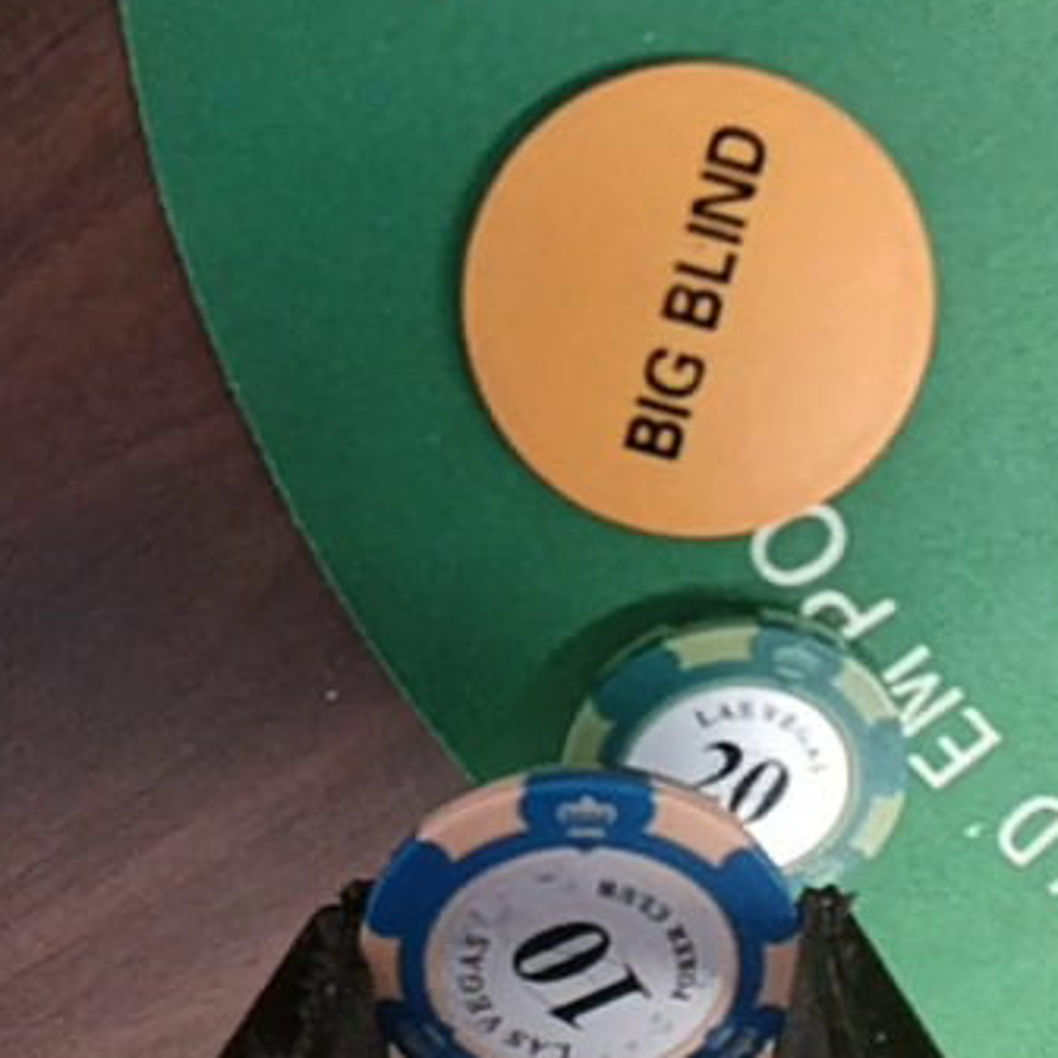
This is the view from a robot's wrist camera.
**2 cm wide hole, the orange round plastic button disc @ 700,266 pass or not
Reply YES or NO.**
NO

